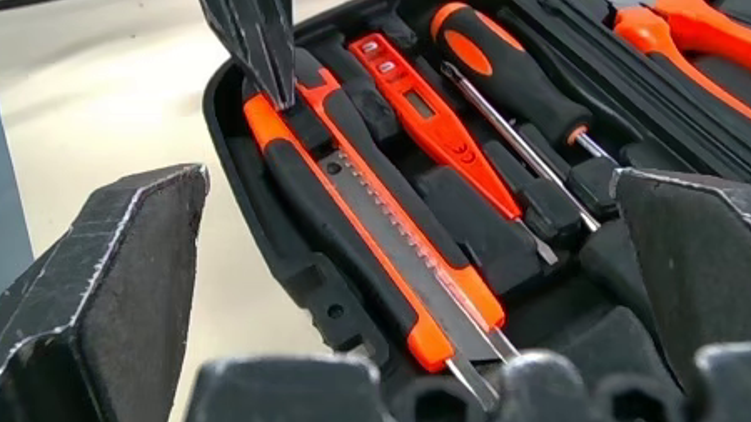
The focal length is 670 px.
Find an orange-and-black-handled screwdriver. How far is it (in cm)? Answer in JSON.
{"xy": [484, 52], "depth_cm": 26.8}
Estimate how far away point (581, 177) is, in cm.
22.7
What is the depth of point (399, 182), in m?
0.228
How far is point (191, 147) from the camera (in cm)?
28.1
